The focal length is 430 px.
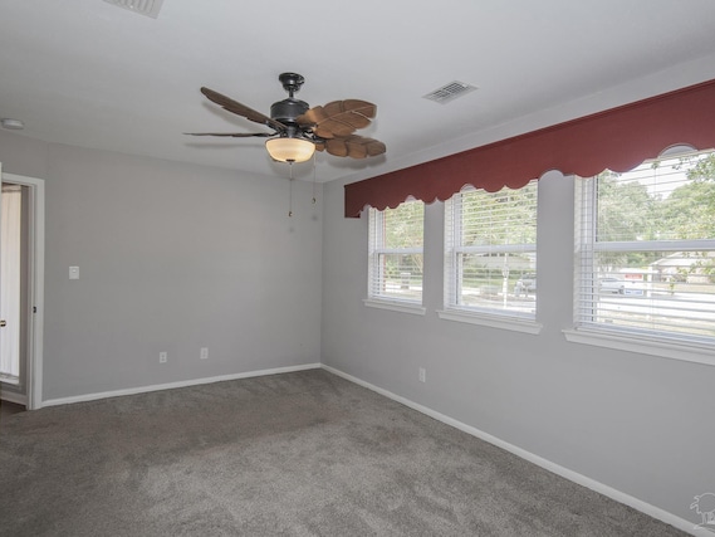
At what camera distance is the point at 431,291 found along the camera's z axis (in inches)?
154

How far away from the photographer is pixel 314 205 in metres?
5.49

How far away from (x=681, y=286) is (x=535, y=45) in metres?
1.52

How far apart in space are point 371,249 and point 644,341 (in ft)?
9.27

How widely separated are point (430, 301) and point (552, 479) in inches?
66.5

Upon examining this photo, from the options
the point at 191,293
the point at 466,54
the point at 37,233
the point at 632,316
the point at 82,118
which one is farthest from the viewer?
the point at 191,293

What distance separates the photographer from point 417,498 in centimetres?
250

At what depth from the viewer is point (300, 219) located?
5.37m

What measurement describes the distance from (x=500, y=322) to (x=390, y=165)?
2.00m

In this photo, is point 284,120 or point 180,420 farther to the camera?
point 180,420

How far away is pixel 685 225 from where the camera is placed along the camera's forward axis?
7.55 ft

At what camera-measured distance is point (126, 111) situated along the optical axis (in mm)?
3073

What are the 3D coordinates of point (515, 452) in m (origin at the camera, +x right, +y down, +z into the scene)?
(1.15, 1.33, 3.07)

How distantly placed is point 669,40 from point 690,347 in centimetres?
153

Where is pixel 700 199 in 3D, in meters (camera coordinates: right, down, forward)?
(1.82, -0.37, 2.25)

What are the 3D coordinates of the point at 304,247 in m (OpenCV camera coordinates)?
(-0.67, -0.27, 5.41)

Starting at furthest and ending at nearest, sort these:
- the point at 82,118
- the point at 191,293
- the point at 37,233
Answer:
the point at 191,293 > the point at 37,233 > the point at 82,118

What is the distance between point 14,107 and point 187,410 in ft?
8.94

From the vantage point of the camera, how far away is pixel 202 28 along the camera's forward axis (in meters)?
1.97

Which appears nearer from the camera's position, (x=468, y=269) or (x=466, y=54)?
(x=466, y=54)

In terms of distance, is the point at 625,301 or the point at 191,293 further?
the point at 191,293

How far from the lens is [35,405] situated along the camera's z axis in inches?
151

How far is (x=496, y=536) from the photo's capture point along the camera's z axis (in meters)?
2.16
